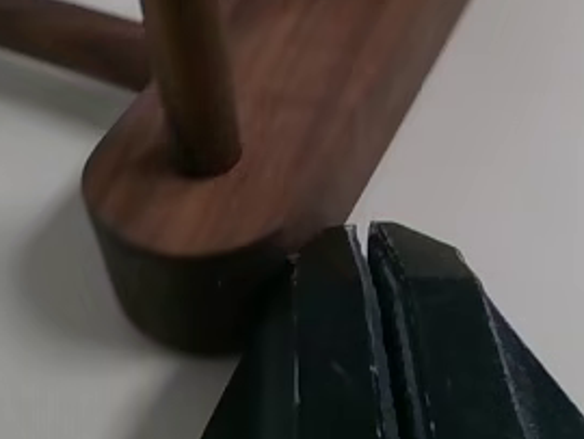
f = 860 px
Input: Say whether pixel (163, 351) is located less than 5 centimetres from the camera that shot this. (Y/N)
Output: N
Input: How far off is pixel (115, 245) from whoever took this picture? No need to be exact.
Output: around 9 centimetres
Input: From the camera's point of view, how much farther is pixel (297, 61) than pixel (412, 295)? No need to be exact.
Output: around 3 centimetres
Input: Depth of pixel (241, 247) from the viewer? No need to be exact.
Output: around 9 centimetres
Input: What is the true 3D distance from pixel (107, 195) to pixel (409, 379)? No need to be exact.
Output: around 5 centimetres
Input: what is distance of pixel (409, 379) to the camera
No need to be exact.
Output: around 7 centimetres
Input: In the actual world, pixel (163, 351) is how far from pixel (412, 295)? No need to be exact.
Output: around 4 centimetres
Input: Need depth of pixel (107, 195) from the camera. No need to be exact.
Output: around 10 centimetres
